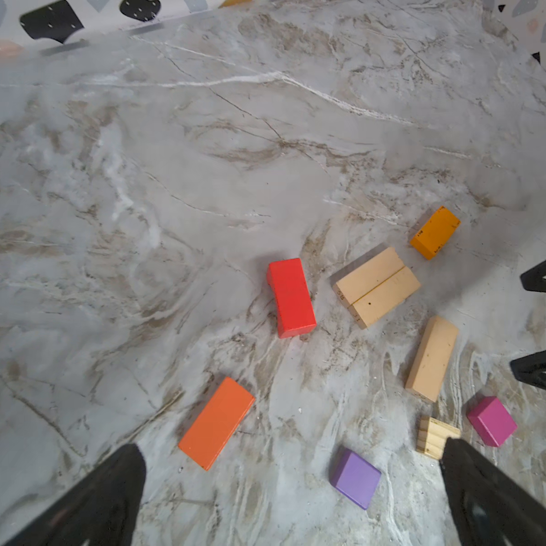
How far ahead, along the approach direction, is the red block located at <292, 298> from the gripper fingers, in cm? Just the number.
17.4
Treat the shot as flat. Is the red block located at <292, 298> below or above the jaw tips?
Above
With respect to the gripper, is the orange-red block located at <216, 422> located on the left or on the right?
left
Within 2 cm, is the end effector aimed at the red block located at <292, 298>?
No
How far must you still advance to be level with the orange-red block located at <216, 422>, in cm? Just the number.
11.1
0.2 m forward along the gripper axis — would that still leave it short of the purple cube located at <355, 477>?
No
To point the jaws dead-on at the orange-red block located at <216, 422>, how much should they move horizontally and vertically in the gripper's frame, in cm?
left 6.0; down 10.9
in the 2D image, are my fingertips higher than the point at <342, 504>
Yes
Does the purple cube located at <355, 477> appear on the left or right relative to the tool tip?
right
